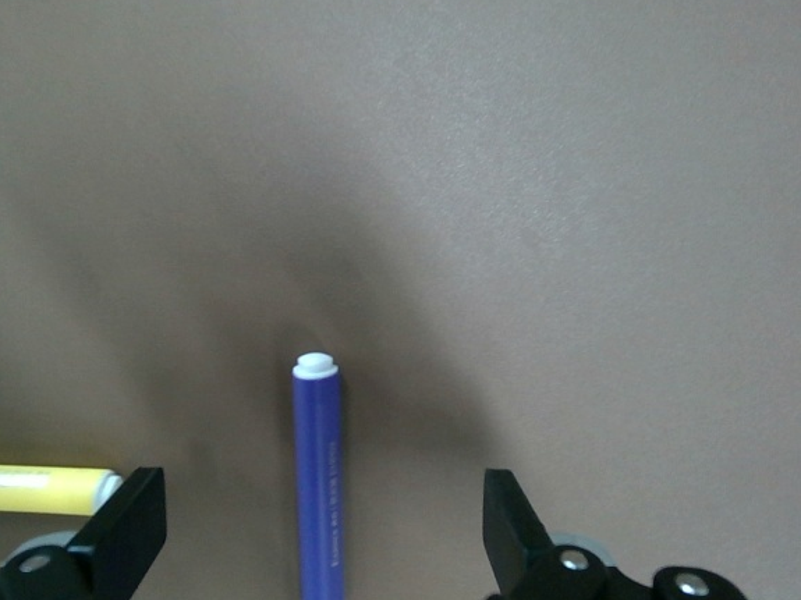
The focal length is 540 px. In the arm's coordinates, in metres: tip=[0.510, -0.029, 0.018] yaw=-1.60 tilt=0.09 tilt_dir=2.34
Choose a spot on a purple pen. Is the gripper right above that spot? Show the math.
Purple pen: at (321, 482)
Going straight down, the gripper lands at: (332, 453)
Gap right in the image ≈ -0.005 m
Gap up in the image ≈ -0.010 m
Image right, in the arm's axes = (cos(yaw), sin(yaw)) = (cos(-1.60), sin(-1.60)) = (-0.029, -1.000)
Image up, in the arm's axes = (-sin(yaw), cos(yaw)) = (1.000, -0.029)
Move = gap right × image right + gap up × image up = -0.005 × (-0.029, -1.000) + (-0.010) × (1.000, -0.029) = (-0.010, 0.005) m
Goal = tip + move = (0.510, -0.029) + (-0.010, 0.005) = (0.500, -0.024) m
Distance to move = √((-0.010)² + 0.005²) = 0.011 m
Lined up (within 0.02 m)? 0.011 < 0.02, so yes
